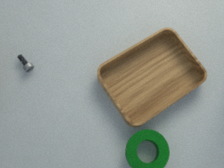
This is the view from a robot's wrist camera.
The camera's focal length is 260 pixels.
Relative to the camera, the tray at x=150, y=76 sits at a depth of 41 cm.
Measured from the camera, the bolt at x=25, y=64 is 40 cm away.
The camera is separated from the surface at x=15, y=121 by 39 cm.
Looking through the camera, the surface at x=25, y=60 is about 40 cm away.
